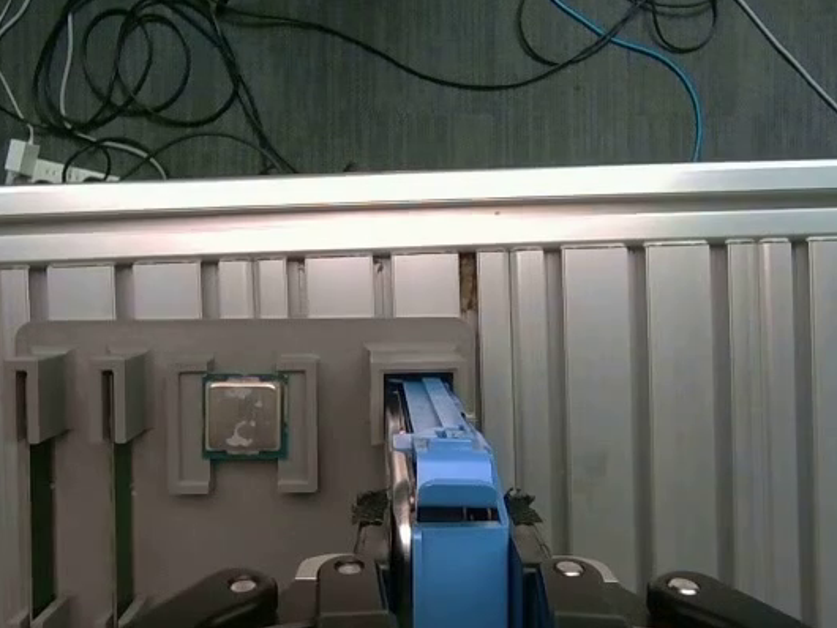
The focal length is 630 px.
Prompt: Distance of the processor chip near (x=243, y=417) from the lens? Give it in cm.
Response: 27.0 cm

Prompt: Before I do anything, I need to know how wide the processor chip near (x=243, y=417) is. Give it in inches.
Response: 1.4 in

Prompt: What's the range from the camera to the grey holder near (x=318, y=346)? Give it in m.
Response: 0.282 m

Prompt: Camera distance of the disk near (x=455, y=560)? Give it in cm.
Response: 12.7 cm

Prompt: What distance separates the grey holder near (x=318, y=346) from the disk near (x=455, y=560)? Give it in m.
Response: 0.164 m

